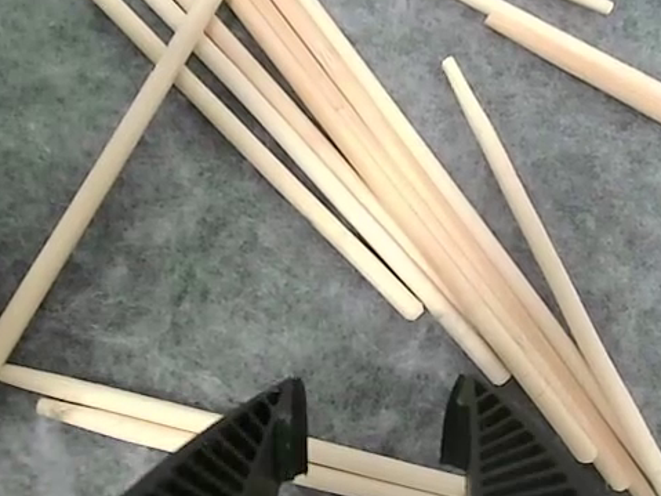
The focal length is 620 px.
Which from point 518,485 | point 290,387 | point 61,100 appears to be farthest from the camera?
point 61,100

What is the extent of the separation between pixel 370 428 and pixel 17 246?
3.94 inches

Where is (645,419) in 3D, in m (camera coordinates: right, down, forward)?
(0.086, 0.047, 0.165)

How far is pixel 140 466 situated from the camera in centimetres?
14.8

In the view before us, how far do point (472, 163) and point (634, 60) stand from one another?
0.071 meters

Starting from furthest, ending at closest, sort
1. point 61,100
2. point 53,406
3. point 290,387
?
1. point 61,100
2. point 53,406
3. point 290,387

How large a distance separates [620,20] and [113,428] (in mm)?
198

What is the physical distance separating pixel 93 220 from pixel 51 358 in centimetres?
3.6

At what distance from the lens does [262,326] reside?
0.527 ft

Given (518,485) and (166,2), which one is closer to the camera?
(518,485)

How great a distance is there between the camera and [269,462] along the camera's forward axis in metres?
0.106

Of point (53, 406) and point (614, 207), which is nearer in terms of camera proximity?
point (53, 406)

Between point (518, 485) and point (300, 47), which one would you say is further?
point (300, 47)

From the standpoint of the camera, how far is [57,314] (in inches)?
6.11

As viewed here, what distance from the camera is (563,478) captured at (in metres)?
0.092

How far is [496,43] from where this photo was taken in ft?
0.649

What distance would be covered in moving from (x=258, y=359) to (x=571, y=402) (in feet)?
0.270

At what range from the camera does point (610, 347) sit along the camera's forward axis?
0.170 metres

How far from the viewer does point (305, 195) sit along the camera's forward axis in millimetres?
168

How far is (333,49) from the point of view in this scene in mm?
183

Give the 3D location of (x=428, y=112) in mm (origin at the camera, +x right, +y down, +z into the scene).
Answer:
(29, -40, 187)

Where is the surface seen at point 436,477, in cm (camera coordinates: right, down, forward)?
(2.6, 5.7, 15.1)

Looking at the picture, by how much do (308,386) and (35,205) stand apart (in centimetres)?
8.4
